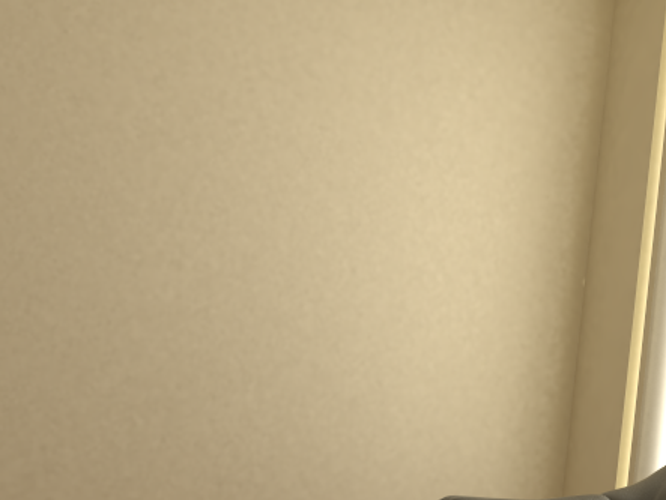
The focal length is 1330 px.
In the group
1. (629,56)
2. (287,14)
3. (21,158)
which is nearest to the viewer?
(21,158)

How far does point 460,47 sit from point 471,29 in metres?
0.08

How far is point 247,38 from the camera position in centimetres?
475

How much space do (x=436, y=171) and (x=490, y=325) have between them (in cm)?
63

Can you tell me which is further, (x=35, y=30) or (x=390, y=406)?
(x=390, y=406)

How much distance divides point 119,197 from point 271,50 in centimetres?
77

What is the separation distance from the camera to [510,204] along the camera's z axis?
5.16m

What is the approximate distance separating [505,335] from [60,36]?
2021 mm

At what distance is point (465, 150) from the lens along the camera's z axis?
507 centimetres

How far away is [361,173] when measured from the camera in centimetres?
492

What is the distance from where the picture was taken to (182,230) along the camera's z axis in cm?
468

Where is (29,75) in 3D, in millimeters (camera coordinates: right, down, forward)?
(-1028, -590, 4466)

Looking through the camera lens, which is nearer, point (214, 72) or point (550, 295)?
point (214, 72)

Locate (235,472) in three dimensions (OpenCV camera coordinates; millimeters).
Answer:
(-351, 796, 4773)

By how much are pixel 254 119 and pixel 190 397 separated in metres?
1.02

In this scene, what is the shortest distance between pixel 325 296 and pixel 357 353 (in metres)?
0.25

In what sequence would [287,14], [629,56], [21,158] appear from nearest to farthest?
[21,158] < [287,14] < [629,56]

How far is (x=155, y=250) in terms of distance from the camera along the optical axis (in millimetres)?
4647

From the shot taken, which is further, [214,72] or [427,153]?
[427,153]

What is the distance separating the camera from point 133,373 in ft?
15.2

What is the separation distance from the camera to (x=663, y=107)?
16.3ft

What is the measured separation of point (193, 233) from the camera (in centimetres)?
469

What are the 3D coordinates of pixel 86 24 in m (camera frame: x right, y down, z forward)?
(-0.85, -0.77, 4.53)
